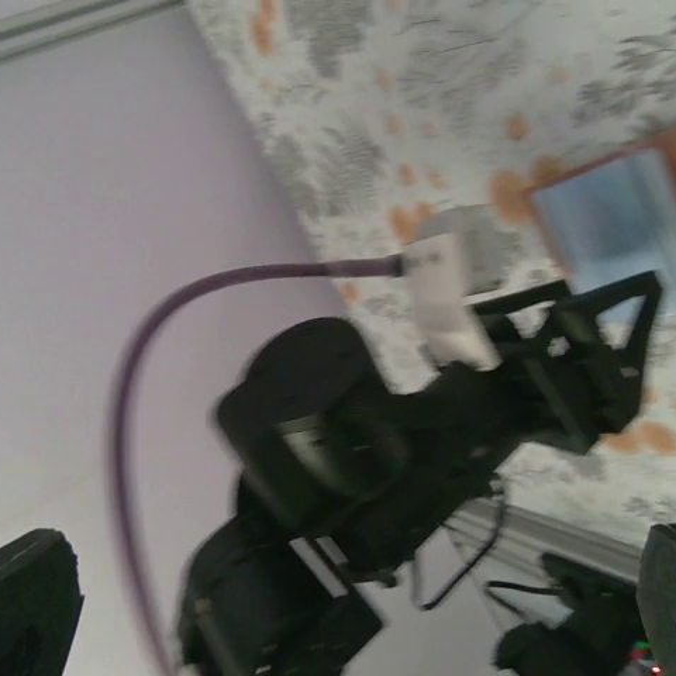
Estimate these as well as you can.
1. need the TCP aimed at the floral table cover at (423, 104), camera frame up or down? Return JSON.
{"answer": "up"}
2. Please say whether the floral table cover at (423, 104) lies to the right of the robot's hand. Return JSON.
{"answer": true}
3. how much further forward from the fingertips to the floral table cover at (423, 104)
Give it in cm. Return JSON.
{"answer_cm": 41.0}
